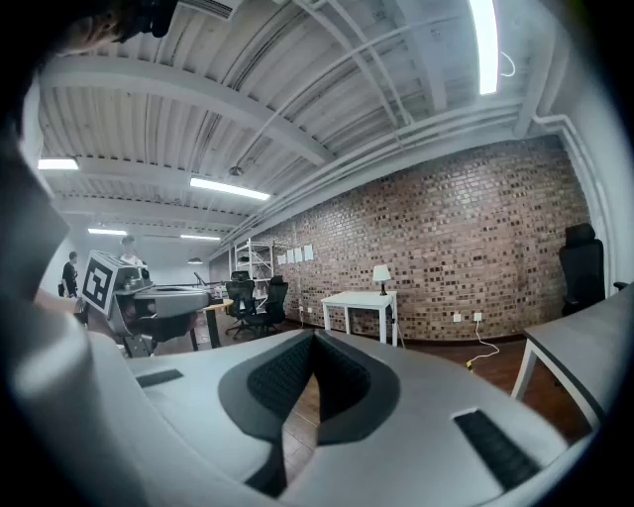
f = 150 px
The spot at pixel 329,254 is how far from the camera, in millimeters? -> 2404 mm.
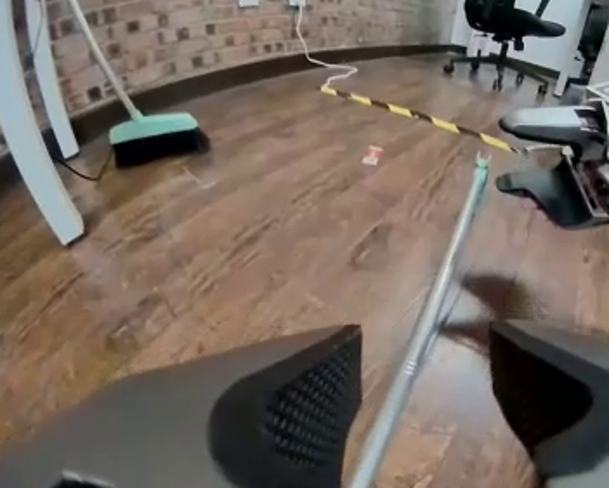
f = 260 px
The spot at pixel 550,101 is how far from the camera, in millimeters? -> 820 mm.
